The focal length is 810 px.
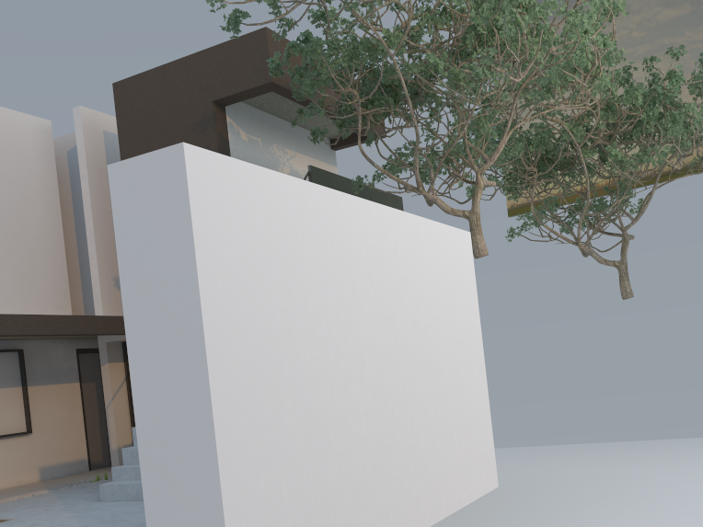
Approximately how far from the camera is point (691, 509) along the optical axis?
8535 millimetres

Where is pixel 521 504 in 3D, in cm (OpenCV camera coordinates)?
(209, 294, 976)

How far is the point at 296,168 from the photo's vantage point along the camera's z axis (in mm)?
13394

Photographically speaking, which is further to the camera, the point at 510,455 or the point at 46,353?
the point at 510,455

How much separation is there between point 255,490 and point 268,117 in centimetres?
956

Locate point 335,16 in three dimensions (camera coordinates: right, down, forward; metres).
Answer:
(-0.18, -2.63, 9.18)

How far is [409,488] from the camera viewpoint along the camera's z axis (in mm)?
5594

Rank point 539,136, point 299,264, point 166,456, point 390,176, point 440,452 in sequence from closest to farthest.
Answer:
point 166,456, point 299,264, point 440,452, point 390,176, point 539,136

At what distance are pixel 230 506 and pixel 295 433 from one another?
2.38 ft

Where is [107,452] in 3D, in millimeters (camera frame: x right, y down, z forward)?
(-4141, 3186, 13317)

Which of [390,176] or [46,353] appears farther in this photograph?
[46,353]

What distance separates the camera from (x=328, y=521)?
4.53 m

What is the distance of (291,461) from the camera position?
4.28m

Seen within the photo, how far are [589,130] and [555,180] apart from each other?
1913mm

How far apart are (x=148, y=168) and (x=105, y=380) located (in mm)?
9315

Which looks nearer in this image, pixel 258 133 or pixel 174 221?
pixel 174 221

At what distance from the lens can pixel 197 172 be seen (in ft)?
13.0

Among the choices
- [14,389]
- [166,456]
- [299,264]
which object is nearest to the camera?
[166,456]

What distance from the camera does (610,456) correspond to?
522 inches

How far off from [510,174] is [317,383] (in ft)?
39.2

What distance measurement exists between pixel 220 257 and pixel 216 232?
13 cm

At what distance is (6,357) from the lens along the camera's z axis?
1180 centimetres

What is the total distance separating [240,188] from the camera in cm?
429
